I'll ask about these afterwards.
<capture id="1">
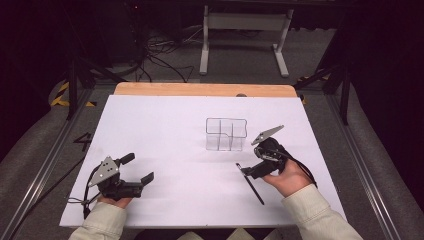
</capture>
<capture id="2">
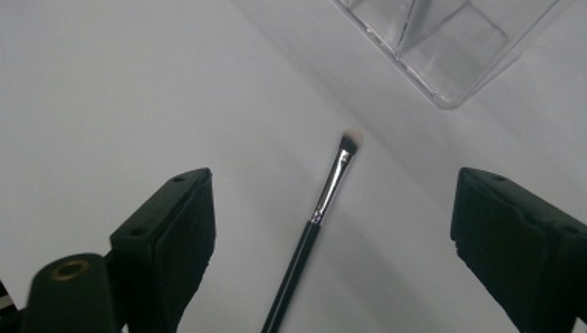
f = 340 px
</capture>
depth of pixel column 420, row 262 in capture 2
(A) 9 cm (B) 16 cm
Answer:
(B) 16 cm
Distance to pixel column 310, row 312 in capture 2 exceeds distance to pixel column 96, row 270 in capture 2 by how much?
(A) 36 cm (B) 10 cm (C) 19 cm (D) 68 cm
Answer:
(B) 10 cm
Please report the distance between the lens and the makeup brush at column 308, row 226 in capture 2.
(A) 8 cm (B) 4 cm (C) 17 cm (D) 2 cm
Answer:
(C) 17 cm
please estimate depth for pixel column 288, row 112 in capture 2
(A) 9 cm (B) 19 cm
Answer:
(B) 19 cm
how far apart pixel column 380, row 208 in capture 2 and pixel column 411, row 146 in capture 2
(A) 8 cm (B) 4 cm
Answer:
(B) 4 cm
